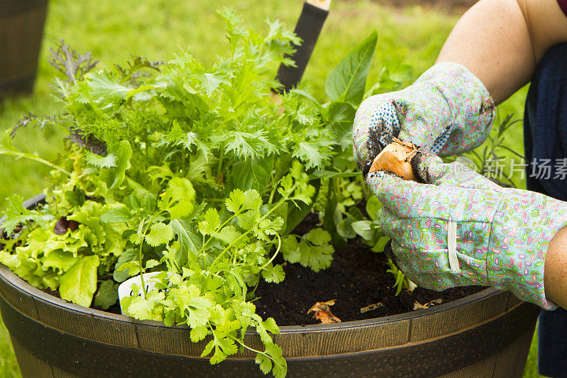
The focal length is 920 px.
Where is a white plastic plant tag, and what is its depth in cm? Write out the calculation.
Location: (137, 280)
Edges: (118, 295), (162, 273)
Size in pixels = √((162 − 118)² + (295 − 273)²) = 49 px
Actual size ≈ 5.9 cm
Depth = focal length × actual size ÷ size in pixels = 920 × 5.9 ÷ 49 = 110.8 cm
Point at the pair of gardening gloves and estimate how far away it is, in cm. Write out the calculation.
Location: (455, 192)
Edges: (389, 93), (544, 308)
Size in pixels = √((544 − 389)² + (308 − 93)²) = 265 px
Actual size ≈ 29.8 cm
Depth = focal length × actual size ÷ size in pixels = 920 × 29.8 ÷ 265 = 103.5 cm
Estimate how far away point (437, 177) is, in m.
1.071
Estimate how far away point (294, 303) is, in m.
1.176
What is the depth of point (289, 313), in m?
1.154
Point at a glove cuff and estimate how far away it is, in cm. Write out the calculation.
Location: (528, 241)
Edges: (506, 288), (549, 197)
Size in pixels = √((549 − 506)² + (288 − 197)²) = 101 px
Actual size ≈ 10.8 cm
Depth = focal length × actual size ÷ size in pixels = 920 × 10.8 ÷ 101 = 98.4 cm
